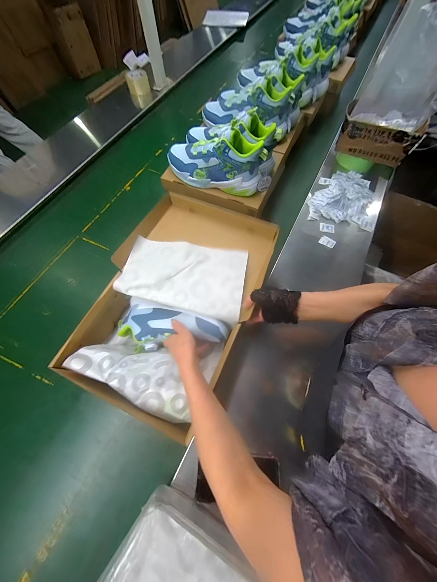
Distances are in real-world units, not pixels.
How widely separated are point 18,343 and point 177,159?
0.661 meters

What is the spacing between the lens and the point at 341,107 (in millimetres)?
1140

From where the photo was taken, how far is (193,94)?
100.6cm

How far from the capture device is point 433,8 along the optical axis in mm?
450

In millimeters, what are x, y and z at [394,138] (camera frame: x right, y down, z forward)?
(559, -484, 651)

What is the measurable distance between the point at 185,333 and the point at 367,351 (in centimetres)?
30.8

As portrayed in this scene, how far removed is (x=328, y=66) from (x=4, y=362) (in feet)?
4.567

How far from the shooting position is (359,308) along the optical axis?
356mm

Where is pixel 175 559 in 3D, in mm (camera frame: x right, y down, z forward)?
(-68, 419, 321)

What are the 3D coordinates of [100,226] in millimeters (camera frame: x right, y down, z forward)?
(-405, -221, 704)

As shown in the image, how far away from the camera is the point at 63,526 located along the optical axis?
402 millimetres

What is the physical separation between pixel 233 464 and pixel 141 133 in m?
1.236

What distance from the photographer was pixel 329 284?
637 mm

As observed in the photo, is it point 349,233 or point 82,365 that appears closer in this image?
point 82,365

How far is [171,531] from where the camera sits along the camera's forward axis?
332mm

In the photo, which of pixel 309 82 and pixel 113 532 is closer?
pixel 113 532

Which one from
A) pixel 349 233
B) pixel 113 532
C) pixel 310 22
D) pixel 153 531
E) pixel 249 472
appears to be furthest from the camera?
pixel 310 22

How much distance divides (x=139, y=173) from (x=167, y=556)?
1025 mm

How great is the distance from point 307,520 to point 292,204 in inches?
33.84

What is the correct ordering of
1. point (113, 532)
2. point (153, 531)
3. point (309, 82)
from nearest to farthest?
point (153, 531)
point (113, 532)
point (309, 82)

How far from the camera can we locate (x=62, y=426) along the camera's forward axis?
1.506 feet

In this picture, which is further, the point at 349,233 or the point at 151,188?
the point at 151,188

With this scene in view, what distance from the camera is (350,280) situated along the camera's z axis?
61.6 cm
